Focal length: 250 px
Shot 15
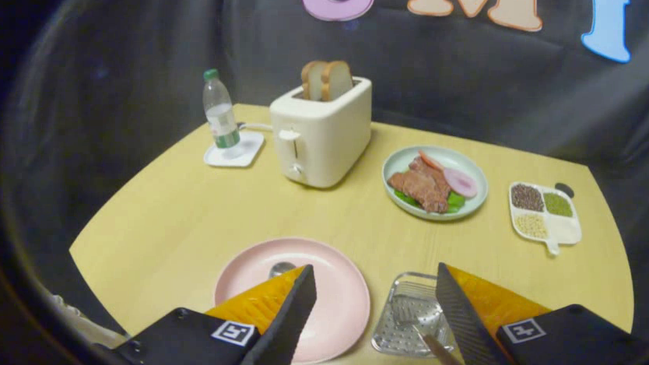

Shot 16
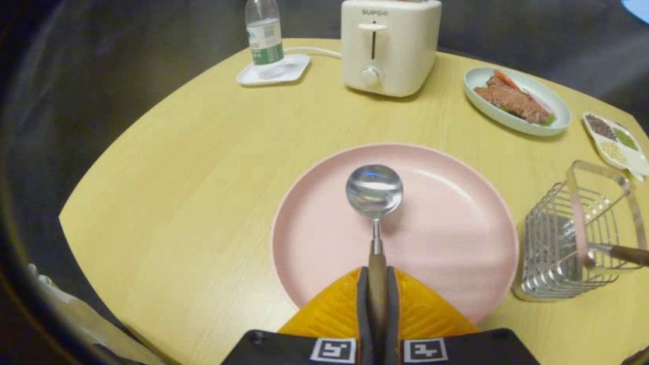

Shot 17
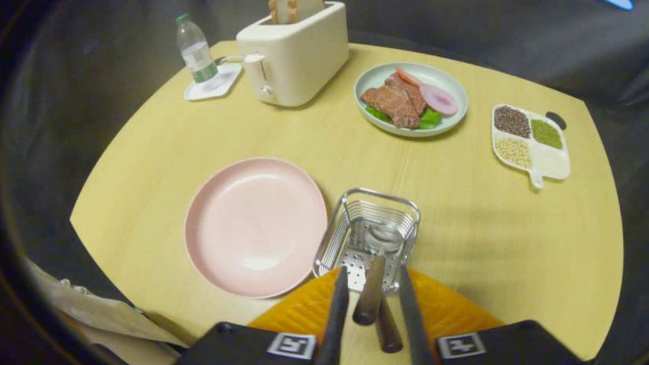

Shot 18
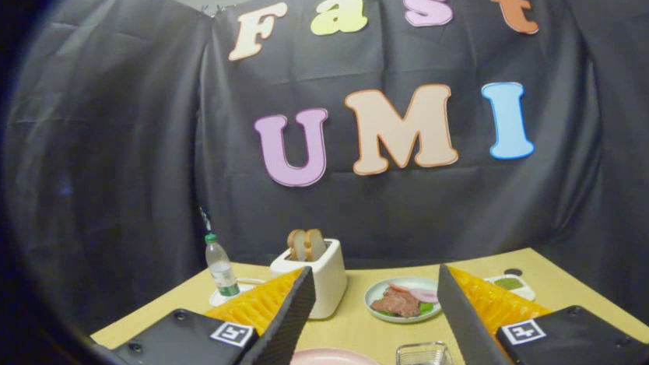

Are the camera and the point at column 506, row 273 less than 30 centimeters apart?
no
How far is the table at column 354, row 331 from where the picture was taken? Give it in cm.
46.8
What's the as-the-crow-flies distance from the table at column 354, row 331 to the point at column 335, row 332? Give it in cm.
4.1
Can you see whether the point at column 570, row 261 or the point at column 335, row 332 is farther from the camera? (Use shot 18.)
point at column 570, row 261
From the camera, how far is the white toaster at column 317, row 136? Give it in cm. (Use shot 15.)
39.6
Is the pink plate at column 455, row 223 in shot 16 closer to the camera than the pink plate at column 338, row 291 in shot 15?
yes
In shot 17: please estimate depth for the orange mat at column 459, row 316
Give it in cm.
8.0
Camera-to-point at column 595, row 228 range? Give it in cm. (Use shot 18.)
48.7
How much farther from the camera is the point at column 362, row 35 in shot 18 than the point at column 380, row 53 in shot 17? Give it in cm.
24.1
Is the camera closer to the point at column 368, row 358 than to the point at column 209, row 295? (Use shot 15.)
yes
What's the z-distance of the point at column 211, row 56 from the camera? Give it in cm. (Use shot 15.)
80.6
